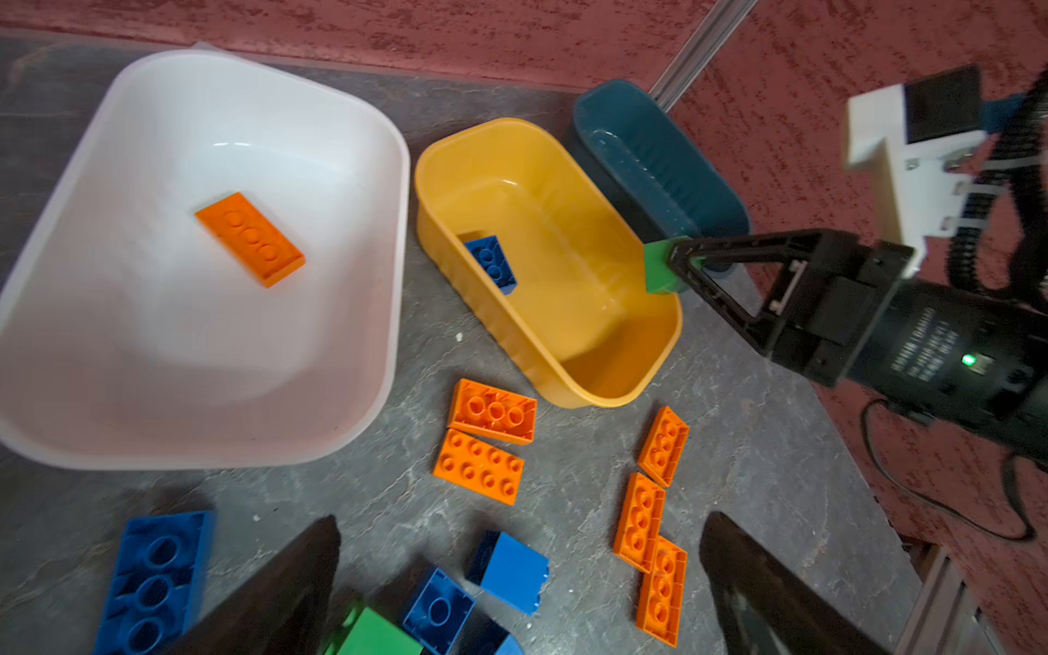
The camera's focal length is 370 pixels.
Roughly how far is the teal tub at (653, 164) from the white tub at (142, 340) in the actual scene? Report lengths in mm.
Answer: 534 millimeters.
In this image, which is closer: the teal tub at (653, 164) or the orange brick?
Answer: The orange brick.
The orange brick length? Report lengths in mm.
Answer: 67 millimeters.
